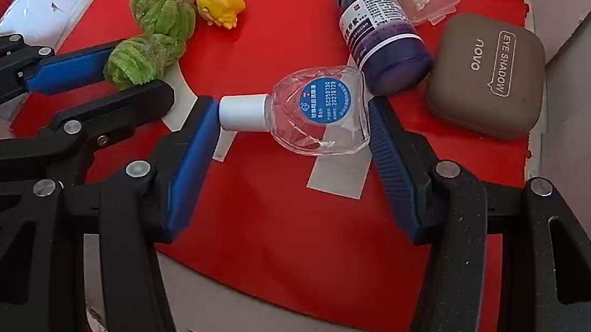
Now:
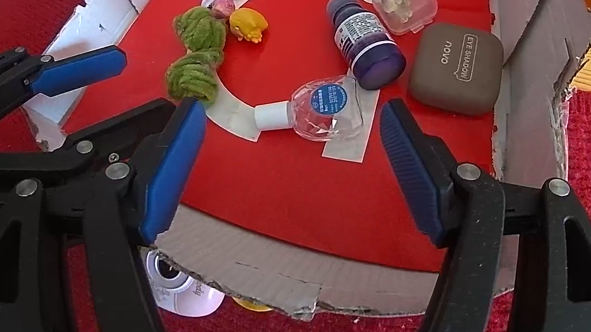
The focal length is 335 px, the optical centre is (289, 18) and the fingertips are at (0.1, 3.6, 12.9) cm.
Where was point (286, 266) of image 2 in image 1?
out of view
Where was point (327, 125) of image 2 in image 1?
[319, 134]
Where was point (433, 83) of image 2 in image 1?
[458, 93]
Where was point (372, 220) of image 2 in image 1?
[369, 270]
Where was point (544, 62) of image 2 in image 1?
out of view
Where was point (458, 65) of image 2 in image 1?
[493, 73]
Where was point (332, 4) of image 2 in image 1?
out of view
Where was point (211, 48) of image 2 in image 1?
[172, 35]
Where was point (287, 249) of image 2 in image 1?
[259, 309]
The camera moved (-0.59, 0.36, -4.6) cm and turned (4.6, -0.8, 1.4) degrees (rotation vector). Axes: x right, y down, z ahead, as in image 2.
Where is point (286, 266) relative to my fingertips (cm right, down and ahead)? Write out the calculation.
Same point in image 1: out of view, so can't triangulate
Depth by eye: about 10.2 cm
Right of the camera: about -0.1 cm
Down from the camera: about 9.5 cm
From the fingertips = (right, down, depth) - fingertips = (-0.1, 9.5, 10.2) - (0.1, 3.6, 12.9) = (-0.2, 5.9, -2.7) cm
Would closing now pinch that exact spot? no
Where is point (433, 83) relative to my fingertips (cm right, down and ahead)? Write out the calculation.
Same point in image 1: (458, 93)
Lens distortion: too large to triangulate
Depth by eye: about 14.8 cm
Right of the camera: about 6.9 cm
Down from the camera: about 3.1 cm
From the fingertips = (right, down, depth) - fingertips = (6.9, 3.1, 14.8) - (0.1, 3.6, 12.9) = (6.8, -0.5, 1.9) cm
Would closing now pinch that exact spot? no
